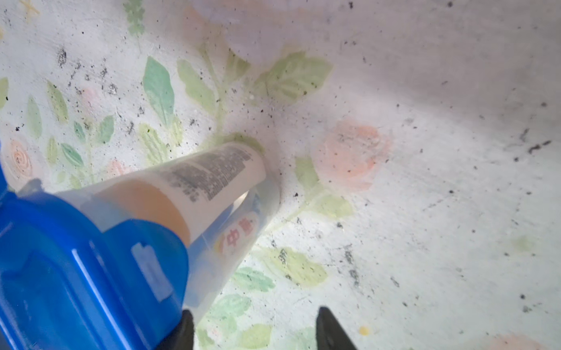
the spot at pixel 45,313 depth value (centimeters): 9.2
the spot at pixel 379,47 z-depth (centimeters): 16.8
d(the spot at pixel 6,208, the spot at pixel 304,194) (centimeters): 16.8
